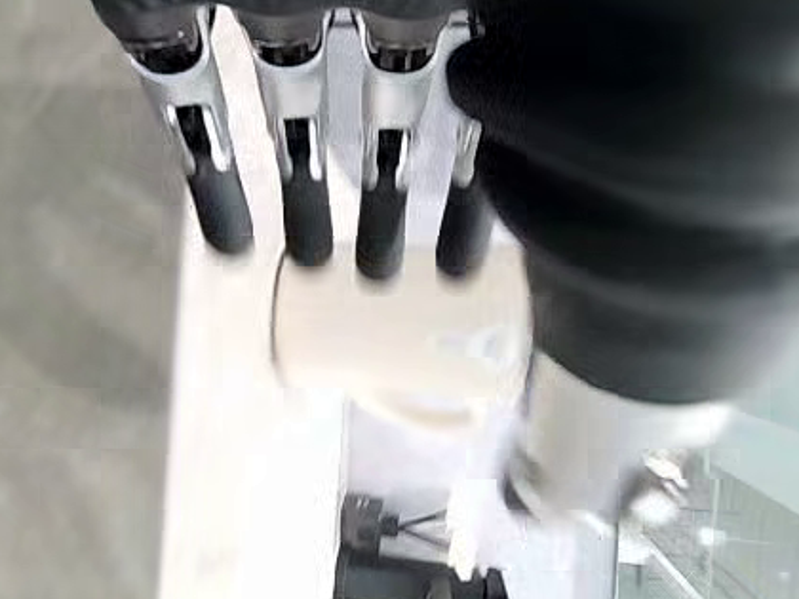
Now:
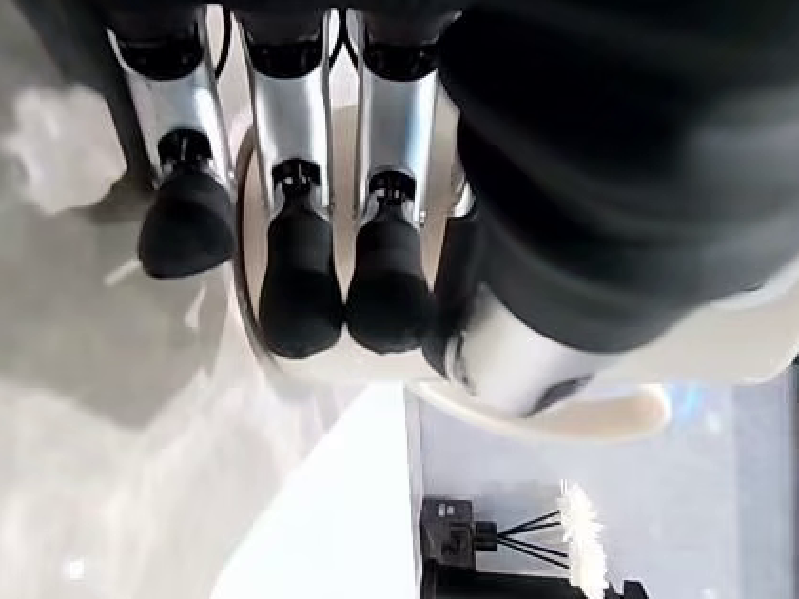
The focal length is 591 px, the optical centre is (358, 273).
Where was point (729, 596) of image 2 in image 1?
[571, 587]
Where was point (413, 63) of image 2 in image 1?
on the gripper
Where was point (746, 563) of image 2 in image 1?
[585, 562]
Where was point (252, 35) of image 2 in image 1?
on the gripper
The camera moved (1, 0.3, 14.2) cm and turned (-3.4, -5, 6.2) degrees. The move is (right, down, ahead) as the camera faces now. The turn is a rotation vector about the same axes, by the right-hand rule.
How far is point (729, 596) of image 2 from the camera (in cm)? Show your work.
Same point in image 1: (571, 587)
Lens distortion: small
Corrected for the turn = (571, 587) rotated by (3.4, 5, -6.2) degrees = (656, 527)
Parallax in x = 656 − 729 = -73 px
Pixels from centre = 656 − 358 = 298 px
Depth = (focal length × move right − pixels from centre × move ahead) / parallax = (591 × 1 − 298 × 14.2) / (-73) = (591 − 4231.6) / (-73) = -3640.6 / (-73) = 49.9 cm
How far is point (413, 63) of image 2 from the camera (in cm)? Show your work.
Same point in image 1: it moves with the camera, so can't triangulate
Depth ≈ 11.5 cm
